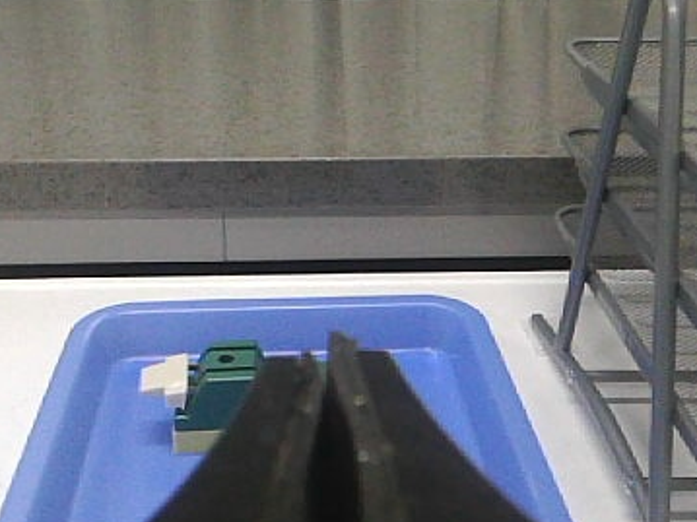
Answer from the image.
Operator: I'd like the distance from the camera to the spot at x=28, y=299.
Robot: Roughly 690mm from the viewpoint.
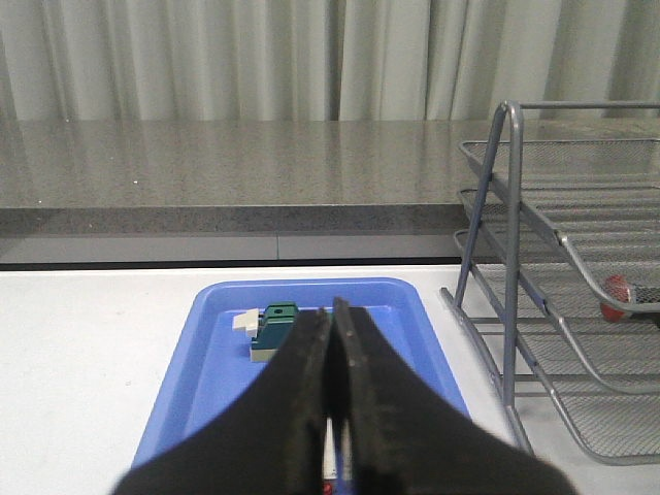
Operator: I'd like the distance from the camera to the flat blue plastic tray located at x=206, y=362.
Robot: Roughly 524mm from the viewpoint.
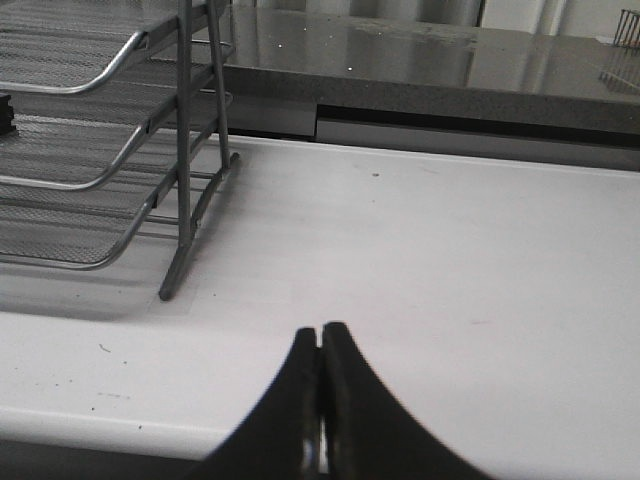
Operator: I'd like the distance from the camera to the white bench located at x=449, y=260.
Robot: Roughly 459mm from the viewpoint.
